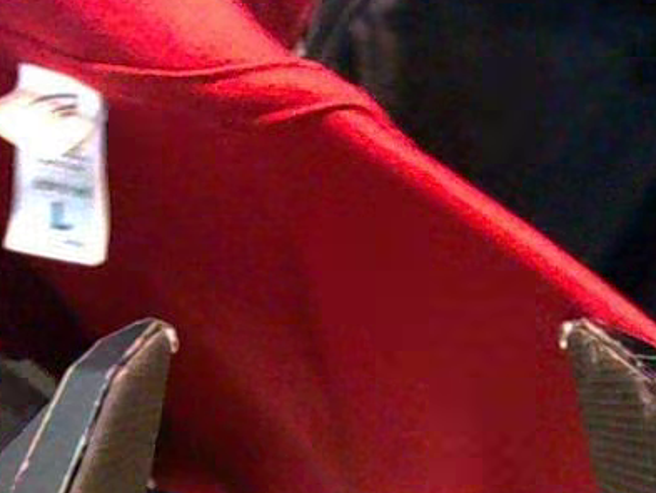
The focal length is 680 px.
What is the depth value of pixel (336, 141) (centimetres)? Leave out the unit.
16.5
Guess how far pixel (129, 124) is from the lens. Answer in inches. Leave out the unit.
8.1
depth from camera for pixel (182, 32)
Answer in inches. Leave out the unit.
7.1
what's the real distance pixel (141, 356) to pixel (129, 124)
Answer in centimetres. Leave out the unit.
12.4
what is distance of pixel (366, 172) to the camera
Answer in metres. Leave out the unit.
0.165
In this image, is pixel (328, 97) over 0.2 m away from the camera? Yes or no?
no
